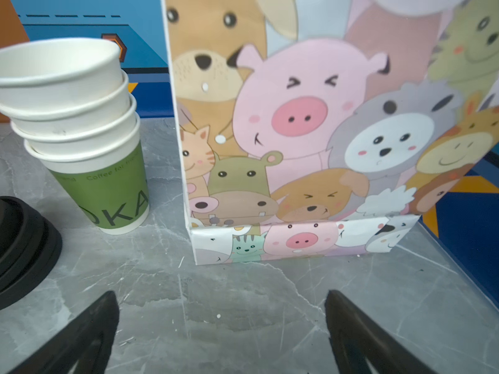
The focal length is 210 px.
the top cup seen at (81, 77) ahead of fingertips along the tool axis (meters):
0.081
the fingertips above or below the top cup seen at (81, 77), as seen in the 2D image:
below
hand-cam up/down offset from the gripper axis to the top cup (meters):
0.083 up
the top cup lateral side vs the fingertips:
left
